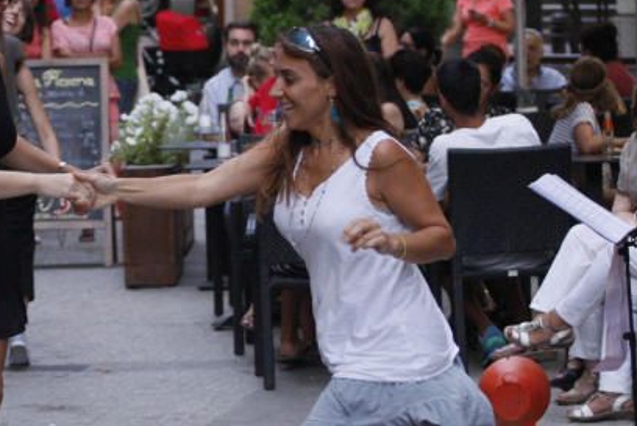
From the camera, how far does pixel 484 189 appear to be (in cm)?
1137

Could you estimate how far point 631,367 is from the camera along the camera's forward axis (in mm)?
9209

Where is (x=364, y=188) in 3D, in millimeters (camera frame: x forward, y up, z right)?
(6269, 61, 113)

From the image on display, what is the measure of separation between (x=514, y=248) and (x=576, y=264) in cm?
116

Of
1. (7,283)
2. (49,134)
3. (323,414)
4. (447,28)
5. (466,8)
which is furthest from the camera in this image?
(447,28)

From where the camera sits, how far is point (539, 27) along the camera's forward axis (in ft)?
111

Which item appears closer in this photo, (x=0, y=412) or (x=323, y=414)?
(x=323, y=414)

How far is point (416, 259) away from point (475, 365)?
5.61 meters

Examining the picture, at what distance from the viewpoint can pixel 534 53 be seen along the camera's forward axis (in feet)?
57.1

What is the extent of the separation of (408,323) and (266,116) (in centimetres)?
904

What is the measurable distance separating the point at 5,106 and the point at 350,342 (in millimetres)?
1823

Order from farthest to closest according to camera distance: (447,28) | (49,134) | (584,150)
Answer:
(447,28)
(584,150)
(49,134)

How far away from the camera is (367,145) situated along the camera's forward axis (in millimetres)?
6292

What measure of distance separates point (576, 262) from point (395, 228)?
4104mm

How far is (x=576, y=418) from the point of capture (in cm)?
1023

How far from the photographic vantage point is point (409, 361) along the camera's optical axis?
627 centimetres

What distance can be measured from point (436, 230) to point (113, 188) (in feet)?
3.12

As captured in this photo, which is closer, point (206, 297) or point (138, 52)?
point (206, 297)

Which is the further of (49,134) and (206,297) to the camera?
(206,297)

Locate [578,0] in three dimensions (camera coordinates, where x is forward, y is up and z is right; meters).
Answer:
(33.84, 2.79, 3.41)

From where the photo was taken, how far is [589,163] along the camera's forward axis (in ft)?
42.7

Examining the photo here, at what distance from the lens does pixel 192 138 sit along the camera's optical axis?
1557 cm

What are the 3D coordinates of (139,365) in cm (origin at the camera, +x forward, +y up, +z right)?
(1221, -74, -86)
